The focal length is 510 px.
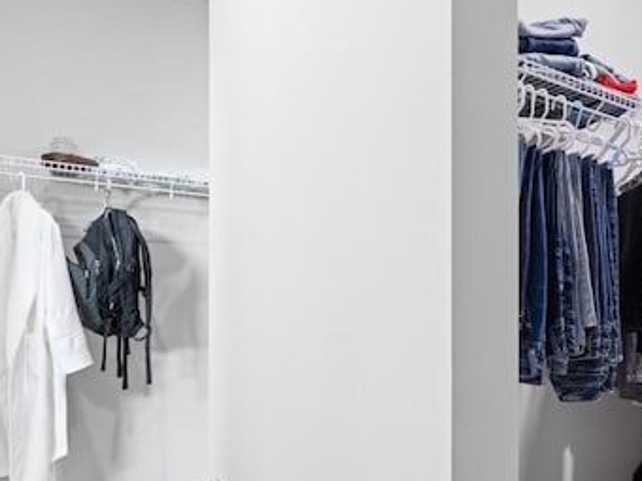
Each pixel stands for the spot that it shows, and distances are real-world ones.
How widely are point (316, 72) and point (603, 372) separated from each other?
94 centimetres

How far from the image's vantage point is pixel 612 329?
3.76ft

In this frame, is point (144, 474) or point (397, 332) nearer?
point (397, 332)

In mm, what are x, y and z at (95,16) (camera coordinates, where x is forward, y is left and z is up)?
(2996, 1109, 1118)

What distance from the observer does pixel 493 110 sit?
0.64 m

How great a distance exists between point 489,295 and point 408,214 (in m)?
0.15

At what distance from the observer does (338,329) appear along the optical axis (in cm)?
84

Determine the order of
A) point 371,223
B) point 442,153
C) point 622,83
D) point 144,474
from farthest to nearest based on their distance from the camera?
point 144,474
point 622,83
point 371,223
point 442,153

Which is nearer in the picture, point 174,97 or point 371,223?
point 371,223

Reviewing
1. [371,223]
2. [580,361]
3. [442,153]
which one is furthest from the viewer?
[580,361]

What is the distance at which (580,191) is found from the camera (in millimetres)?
1181

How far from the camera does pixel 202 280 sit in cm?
306

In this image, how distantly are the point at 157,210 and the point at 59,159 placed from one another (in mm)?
552

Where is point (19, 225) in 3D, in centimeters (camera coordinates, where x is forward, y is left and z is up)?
(242, 124, 4)

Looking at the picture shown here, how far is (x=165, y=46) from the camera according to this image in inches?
124

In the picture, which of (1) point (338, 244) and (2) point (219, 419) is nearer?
(1) point (338, 244)

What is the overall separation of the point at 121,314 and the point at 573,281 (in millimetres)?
2145

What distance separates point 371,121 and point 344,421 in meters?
0.47

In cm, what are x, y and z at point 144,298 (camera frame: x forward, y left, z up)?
(269, 85, -31)

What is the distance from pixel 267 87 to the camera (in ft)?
3.99

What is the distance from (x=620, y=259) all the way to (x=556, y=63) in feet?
1.83

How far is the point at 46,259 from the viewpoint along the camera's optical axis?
242cm

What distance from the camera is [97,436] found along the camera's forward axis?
8.99 ft
